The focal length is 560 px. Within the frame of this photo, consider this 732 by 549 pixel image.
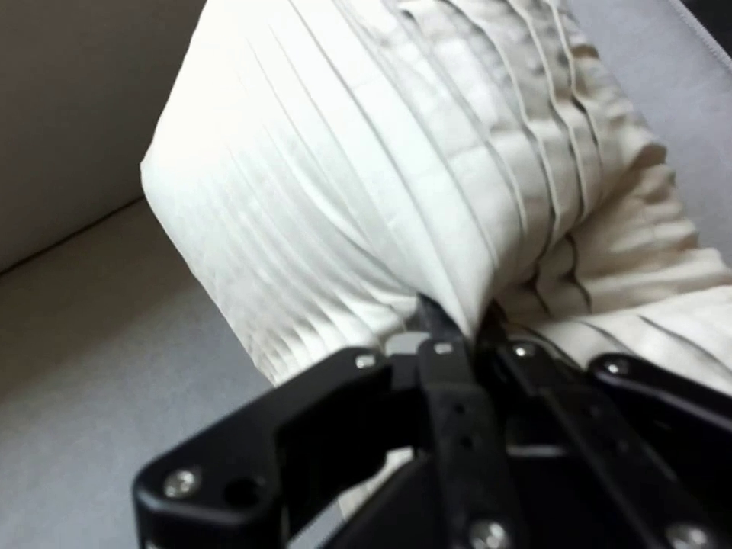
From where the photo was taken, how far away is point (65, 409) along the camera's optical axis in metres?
0.509

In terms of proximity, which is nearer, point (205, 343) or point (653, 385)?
point (653, 385)

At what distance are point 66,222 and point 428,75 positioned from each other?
482 millimetres

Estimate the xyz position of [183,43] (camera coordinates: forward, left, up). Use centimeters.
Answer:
(44.3, 14.7, 18.6)

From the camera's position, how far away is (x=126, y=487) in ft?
1.602

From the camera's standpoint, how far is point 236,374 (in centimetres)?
50.9

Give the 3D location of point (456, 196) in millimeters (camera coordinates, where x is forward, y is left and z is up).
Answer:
(153, -24, 21)

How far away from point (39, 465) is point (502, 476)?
1.783 ft

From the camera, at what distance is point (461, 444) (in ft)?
0.293

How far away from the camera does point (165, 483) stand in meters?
0.083

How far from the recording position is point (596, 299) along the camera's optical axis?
0.169 meters

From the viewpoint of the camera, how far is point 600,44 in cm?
46.1

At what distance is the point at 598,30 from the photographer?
1.519 feet

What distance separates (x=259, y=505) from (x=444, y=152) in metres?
0.106

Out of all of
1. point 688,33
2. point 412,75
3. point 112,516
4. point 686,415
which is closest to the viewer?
point 112,516

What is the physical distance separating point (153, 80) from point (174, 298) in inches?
7.87

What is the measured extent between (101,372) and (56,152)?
204 millimetres

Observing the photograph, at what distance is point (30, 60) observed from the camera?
1.255 feet

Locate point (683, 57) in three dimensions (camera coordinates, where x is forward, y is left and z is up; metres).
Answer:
(0.462, -0.255, 0.175)

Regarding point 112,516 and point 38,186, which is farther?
point 38,186

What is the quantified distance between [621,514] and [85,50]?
449mm

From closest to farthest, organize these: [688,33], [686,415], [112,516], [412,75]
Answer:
[112,516], [686,415], [412,75], [688,33]

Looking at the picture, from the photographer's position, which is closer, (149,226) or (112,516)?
(112,516)
